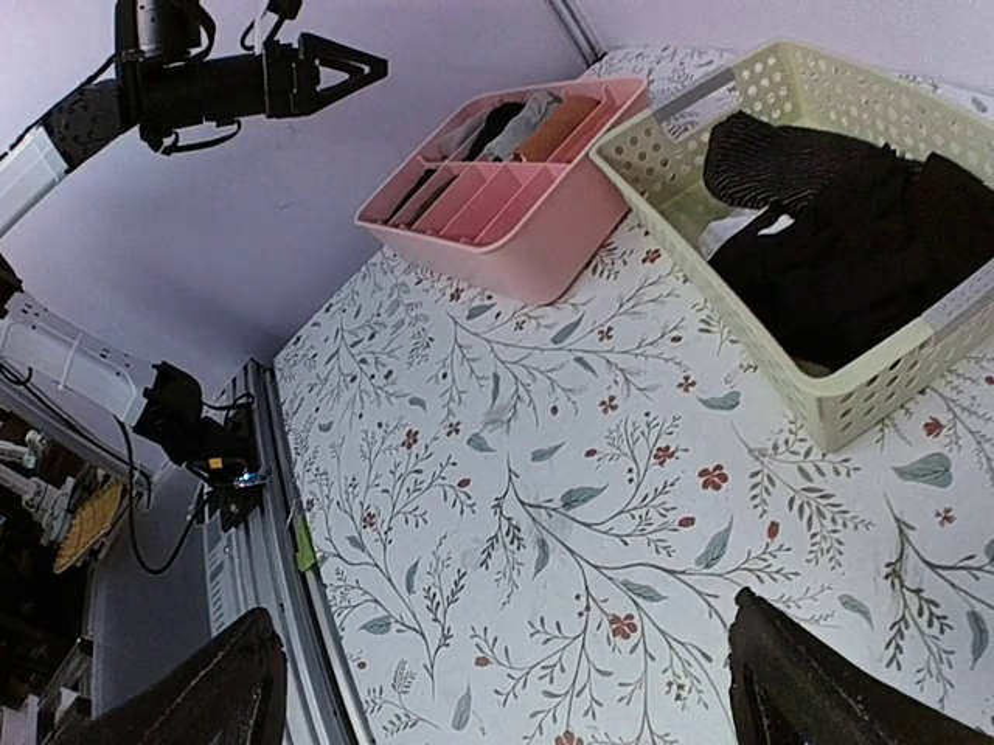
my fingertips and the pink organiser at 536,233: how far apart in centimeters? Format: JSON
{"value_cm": 33.4}
